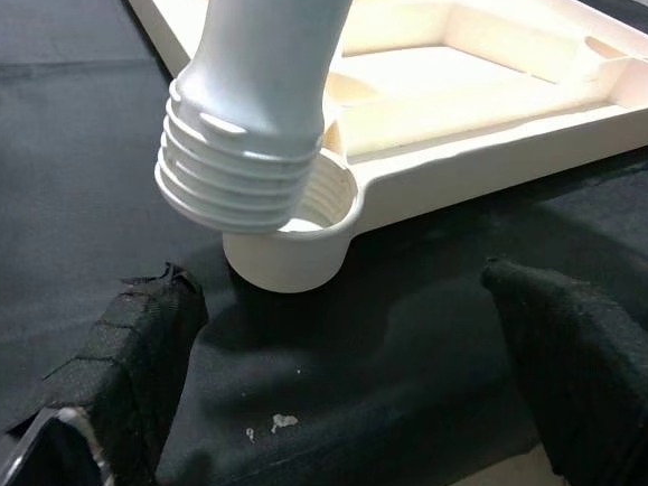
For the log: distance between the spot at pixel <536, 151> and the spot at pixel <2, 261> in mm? Just about 258 millimeters.
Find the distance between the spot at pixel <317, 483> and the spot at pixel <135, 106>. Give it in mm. Around 229 millimeters.
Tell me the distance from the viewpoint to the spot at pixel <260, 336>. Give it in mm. I'd say 179 millimeters.
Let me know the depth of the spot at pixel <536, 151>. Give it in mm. 244 millimeters, roughly.
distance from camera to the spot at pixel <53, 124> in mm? Somewhere near 251 millimeters.
